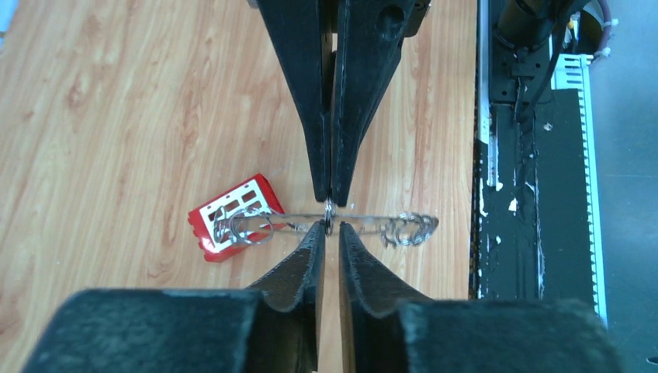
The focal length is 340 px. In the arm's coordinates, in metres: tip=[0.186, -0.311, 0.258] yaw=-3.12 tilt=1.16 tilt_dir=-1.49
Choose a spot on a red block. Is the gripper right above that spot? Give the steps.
Red block: at (252, 193)
Where the gripper would land: (361, 261)
Error right in the image ≈ -0.119 m
Error up in the image ≈ 0.073 m
Image right, in the arm's axes = (cos(yaw), sin(yaw)) = (cos(-3.12), sin(-3.12)) = (-1.000, -0.022)
Image up, in the arm's axes = (-sin(yaw), cos(yaw)) = (0.022, -1.000)
Move = error right * image right + error up * image up = -0.119 * (-1.000, -0.022) + 0.073 * (0.022, -1.000) = (0.121, -0.070) m
New position = tip + move = (0.186, -0.311) + (0.121, -0.070) = (0.307, -0.381) m
Distance to move = sqrt(0.121^2 + (-0.070)^2) = 0.140 m
Lined up (within 0.02 m)? 0.140 >= 0.02, so no
